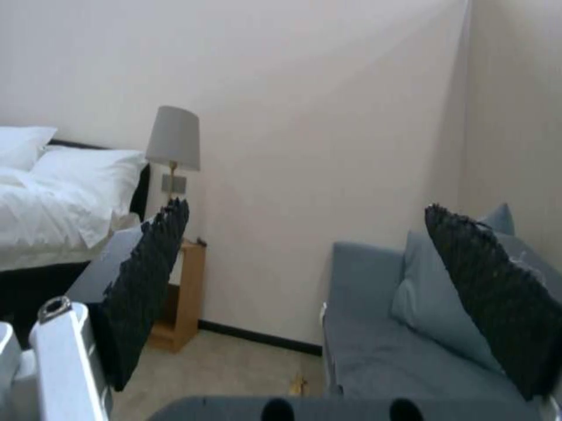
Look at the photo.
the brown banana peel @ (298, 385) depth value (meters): 1.35
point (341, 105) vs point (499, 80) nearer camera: point (499, 80)
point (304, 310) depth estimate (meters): 1.85
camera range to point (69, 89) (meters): 2.06
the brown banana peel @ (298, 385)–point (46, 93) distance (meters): 2.31
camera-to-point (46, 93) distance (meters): 2.07
